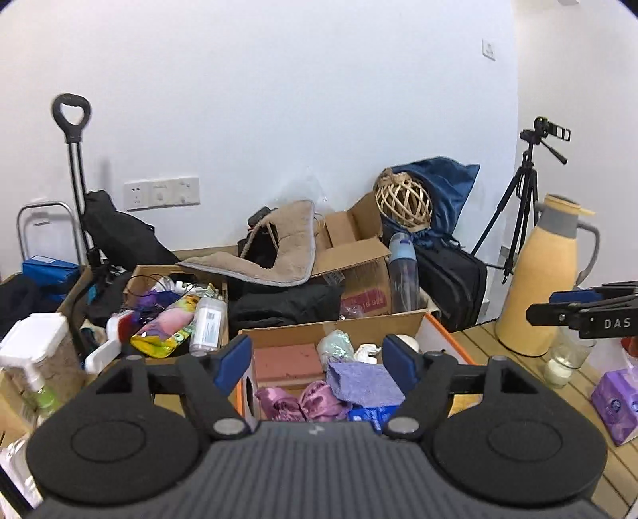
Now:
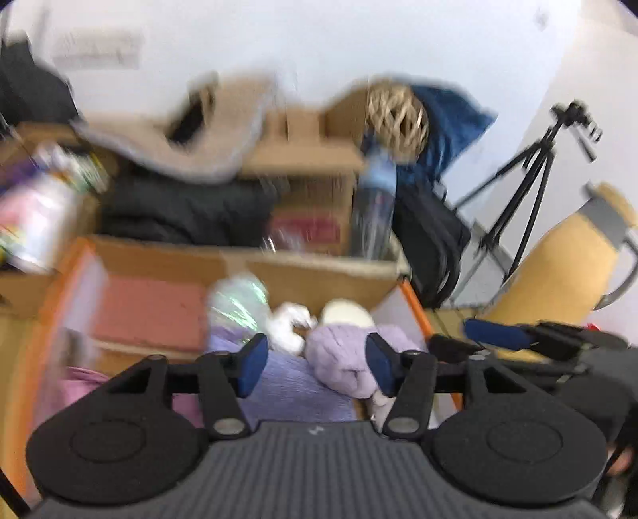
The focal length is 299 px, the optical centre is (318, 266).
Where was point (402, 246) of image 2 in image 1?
[430, 295]
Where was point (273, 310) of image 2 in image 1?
[356, 349]
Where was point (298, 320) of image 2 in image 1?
[370, 351]
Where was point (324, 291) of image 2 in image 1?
[382, 332]
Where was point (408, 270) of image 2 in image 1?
[437, 310]
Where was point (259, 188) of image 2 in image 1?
[325, 281]
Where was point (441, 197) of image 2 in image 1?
[456, 249]
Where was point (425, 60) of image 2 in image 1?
[412, 141]
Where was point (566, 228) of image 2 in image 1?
[530, 239]
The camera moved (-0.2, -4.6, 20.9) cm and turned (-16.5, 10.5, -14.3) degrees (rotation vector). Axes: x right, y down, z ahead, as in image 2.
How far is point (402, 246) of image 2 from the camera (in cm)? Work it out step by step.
In image 1: (430, 295)
Lens distortion: too large to triangulate
Depth ≈ 47.9 cm
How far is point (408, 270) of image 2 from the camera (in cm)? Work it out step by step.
In image 1: (437, 310)
Lens distortion: too large to triangulate
Depth ≈ 43.7 cm
